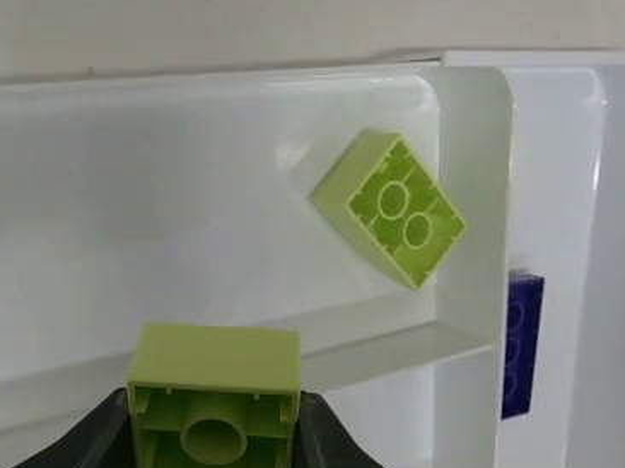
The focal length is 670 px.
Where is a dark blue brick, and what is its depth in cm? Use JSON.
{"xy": [526, 287], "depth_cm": 28.6}
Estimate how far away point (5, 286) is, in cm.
20.0
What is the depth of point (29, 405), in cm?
21.2
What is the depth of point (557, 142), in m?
0.289
